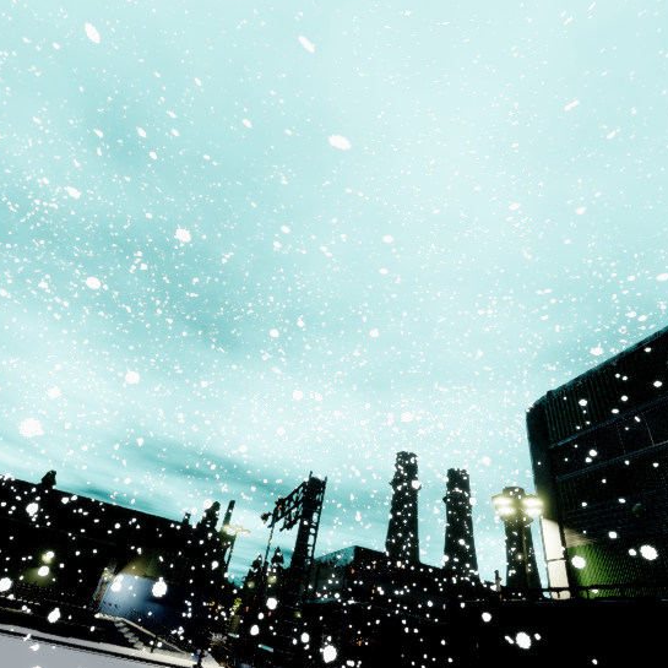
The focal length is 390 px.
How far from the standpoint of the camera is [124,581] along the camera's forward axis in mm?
37672

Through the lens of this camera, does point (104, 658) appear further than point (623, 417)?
Yes

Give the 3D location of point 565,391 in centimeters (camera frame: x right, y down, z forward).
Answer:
(1149, 295, 1976)

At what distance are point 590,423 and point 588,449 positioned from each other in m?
1.15

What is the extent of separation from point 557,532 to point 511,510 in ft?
7.95

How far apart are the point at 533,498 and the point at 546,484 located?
4.14 feet

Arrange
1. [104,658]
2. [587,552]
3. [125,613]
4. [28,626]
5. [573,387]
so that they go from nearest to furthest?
[587,552]
[573,387]
[104,658]
[28,626]
[125,613]

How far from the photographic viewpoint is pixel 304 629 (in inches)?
1239

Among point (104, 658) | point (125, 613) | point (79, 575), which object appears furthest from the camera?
point (125, 613)

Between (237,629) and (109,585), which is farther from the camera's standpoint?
(237,629)

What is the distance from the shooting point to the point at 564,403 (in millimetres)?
19635

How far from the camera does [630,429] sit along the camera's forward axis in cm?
1613

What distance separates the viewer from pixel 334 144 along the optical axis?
150 centimetres

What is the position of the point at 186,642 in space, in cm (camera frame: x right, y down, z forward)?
(-1354, 2848, 3427)

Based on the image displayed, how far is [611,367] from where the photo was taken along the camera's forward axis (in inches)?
704

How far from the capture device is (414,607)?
35747mm

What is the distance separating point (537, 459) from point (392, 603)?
978 inches

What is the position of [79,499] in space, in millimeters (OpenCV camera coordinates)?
(-26725, 17448, 39438)

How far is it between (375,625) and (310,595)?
12.9 m

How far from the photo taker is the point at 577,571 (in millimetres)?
15747

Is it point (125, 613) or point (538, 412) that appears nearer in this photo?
point (538, 412)

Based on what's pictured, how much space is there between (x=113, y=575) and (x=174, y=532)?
21.6ft

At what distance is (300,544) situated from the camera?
16773 mm
